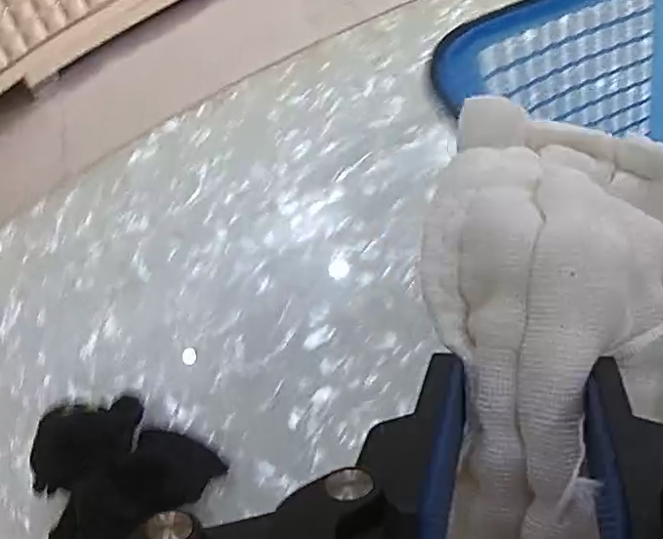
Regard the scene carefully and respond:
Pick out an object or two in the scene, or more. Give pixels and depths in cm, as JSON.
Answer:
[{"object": "white quilted cloth", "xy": [560, 300], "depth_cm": 9.5}, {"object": "black plush toy", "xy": [111, 467], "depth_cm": 30.0}, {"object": "desk", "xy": [169, 242], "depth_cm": 41.8}]

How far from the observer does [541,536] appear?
3.71 inches

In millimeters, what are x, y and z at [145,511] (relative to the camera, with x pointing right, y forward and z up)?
(-110, 303, -131)

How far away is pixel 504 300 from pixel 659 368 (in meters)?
0.033

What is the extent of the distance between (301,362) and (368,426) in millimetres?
55

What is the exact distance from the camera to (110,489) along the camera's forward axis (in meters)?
0.297

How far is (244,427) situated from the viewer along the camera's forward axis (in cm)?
32.6

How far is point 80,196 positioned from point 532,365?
1.530 ft

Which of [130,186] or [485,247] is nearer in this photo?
[485,247]

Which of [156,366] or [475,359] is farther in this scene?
[156,366]

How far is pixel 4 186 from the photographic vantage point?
1307 millimetres

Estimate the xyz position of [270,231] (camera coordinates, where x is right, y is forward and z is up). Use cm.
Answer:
(-4.0, 39.4, 2.4)

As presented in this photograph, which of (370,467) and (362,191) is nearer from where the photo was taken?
(370,467)

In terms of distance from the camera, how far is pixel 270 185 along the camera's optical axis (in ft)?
1.370

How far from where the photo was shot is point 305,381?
32.9 centimetres

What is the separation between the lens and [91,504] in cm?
28.3

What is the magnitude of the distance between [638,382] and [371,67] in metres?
0.403

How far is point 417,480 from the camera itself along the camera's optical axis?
79 millimetres
